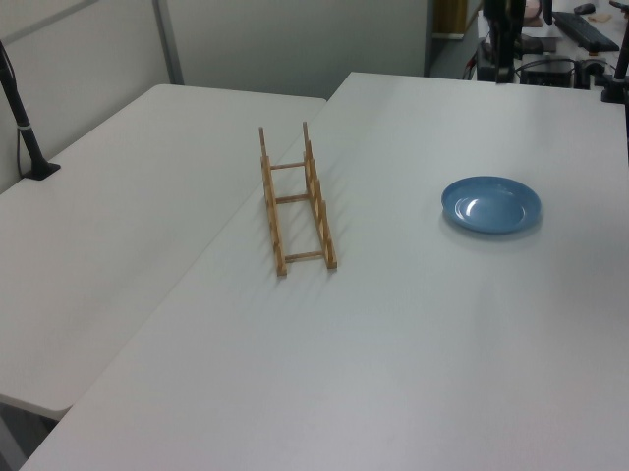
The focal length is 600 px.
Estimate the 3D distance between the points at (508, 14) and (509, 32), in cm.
3.4
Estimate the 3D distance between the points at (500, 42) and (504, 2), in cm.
7.0
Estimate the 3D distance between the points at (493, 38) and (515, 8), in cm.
6.7
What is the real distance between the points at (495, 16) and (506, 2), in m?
0.03
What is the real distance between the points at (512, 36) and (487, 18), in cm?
6.3
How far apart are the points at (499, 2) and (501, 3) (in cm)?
0.4
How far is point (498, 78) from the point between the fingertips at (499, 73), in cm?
5.1
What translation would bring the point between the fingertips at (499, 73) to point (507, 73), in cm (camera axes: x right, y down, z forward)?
-0.1, 1.4, -5.3
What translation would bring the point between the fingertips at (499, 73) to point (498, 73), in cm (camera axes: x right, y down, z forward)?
-1.8, 1.4, -5.1
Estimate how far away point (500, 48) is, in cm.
109.7
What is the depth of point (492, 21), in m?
1.11
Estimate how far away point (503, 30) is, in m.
1.11
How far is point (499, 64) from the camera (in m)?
1.11
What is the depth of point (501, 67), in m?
1.12
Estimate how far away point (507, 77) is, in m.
1.15
